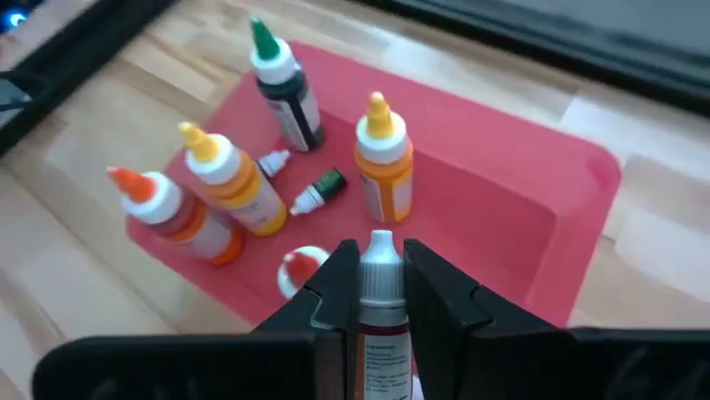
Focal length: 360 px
Please tell me the depth of the point at (x=40, y=67) as seen from the camera.
~40 cm
What is the depth value of the point at (x=103, y=109)?
~38 cm
Depth estimate for the point at (x=332, y=42), please.
~37 cm
How much distance separates the camera from the point at (x=145, y=57)?
~40 cm
Depth estimate for the point at (x=601, y=247), please.
~24 cm
Which is nearer in depth, the point at (x=572, y=39) or the point at (x=311, y=269)?
The point at (x=311, y=269)
